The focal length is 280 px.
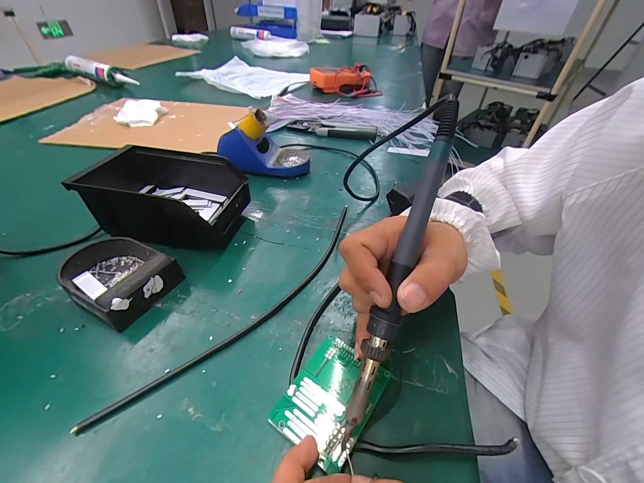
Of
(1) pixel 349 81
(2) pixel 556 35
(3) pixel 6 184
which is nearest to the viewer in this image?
(3) pixel 6 184

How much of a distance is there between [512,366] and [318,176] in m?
0.389

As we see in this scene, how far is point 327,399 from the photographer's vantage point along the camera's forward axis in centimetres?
21.4

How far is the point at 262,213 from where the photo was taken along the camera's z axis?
1.303 feet

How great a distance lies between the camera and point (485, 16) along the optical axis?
2.084m

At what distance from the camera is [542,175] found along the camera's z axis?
0.300 meters

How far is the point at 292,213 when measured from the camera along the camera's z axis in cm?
39.9

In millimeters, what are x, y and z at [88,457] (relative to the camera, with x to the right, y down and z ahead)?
(-157, 145, 191)

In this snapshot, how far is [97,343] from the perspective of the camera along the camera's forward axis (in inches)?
9.95

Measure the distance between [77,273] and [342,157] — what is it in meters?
0.426

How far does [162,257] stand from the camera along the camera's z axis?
0.284 metres

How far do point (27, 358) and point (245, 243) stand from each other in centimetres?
21.5

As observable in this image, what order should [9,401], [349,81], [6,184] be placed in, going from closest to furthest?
1. [9,401]
2. [6,184]
3. [349,81]

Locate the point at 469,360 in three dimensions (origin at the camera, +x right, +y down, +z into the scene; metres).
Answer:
(0.194, 0.156, 0.374)

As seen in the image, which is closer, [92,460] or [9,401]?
[92,460]

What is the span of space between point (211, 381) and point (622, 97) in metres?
0.401

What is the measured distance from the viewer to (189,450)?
0.197m

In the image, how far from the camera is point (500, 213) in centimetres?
31.4

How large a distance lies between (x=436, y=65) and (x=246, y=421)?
2826 mm

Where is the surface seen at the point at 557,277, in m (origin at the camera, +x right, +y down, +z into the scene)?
(0.235, 0.036, 0.284)

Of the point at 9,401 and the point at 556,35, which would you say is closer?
the point at 9,401

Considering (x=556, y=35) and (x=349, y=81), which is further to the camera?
(x=556, y=35)

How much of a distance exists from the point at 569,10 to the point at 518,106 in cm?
74.7
